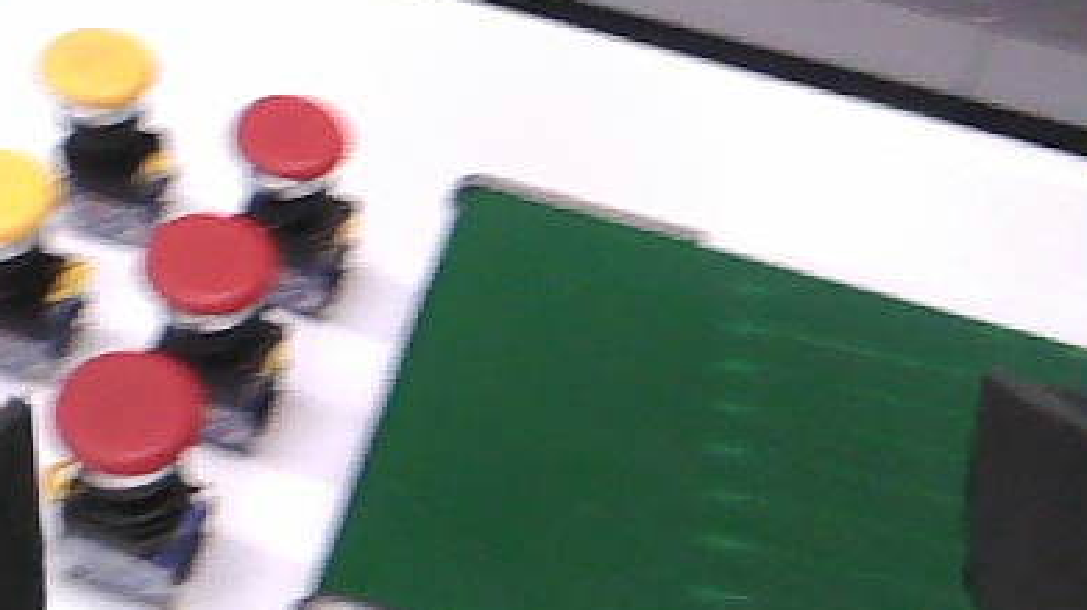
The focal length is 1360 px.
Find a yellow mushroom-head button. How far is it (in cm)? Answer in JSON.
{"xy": [96, 68], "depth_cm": 44.2}
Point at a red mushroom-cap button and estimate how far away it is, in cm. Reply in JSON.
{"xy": [126, 408], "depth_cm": 34.9}
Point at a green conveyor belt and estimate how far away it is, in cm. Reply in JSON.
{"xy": [664, 466], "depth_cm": 36.5}
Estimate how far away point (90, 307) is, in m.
0.465
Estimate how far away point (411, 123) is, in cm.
55.1
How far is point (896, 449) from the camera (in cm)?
37.7
